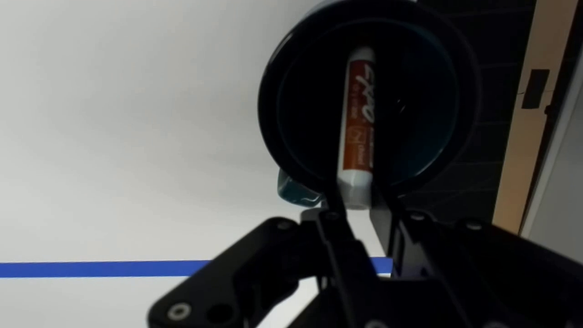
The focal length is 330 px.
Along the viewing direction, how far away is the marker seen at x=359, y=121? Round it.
Depth: 7 inches.
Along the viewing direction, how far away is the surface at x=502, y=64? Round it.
Depth: 9 inches.
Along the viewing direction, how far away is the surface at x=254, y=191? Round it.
Depth: 12 inches.
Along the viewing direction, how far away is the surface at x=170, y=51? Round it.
Depth: 9 inches.
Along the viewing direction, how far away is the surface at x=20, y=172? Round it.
Depth: 12 inches.
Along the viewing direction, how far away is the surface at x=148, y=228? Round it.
Depth: 13 inches.
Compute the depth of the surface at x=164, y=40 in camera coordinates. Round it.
About 9 inches from the camera.
